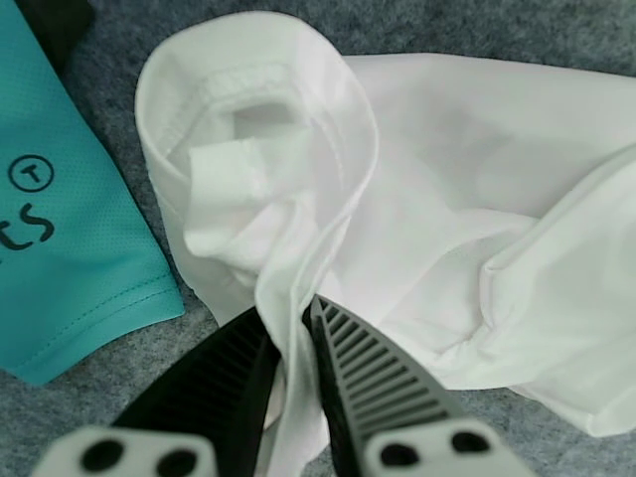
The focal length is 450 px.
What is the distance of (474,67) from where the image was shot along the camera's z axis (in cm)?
14.8

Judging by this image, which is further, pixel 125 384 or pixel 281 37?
pixel 125 384

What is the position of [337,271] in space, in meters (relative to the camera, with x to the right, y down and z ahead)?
(0.011, 0.014, 0.175)

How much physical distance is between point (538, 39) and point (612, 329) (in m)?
0.115

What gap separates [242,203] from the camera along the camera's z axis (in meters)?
0.138

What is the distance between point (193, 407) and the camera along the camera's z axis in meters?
0.098

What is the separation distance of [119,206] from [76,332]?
0.170ft

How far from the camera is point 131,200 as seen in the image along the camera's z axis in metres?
0.159

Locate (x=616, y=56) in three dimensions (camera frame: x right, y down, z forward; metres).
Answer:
(0.102, -0.060, 0.150)

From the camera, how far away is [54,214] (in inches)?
5.52

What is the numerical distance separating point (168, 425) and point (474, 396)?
0.478 ft

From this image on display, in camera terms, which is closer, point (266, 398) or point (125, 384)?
point (266, 398)

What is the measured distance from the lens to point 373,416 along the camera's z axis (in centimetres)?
9.3

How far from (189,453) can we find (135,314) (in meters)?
0.104

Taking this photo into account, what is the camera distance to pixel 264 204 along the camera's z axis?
0.140m

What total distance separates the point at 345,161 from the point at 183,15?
0.224 ft

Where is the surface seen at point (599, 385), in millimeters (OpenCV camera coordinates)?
(120, 62, 187)

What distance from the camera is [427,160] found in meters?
0.172

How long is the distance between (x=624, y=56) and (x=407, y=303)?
113mm

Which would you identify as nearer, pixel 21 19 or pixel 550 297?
pixel 21 19

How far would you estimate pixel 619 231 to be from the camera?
16.7 centimetres
